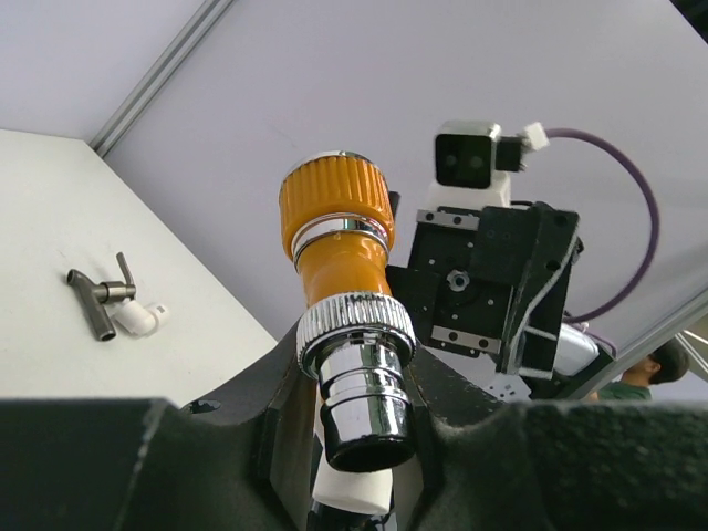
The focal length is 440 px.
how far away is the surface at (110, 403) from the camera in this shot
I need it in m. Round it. 0.03 m
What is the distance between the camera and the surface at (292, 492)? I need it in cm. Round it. 8 cm
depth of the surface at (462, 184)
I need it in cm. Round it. 31 cm
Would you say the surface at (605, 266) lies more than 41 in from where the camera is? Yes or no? no
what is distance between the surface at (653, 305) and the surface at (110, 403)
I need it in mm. 967 mm
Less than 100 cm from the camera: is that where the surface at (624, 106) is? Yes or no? yes
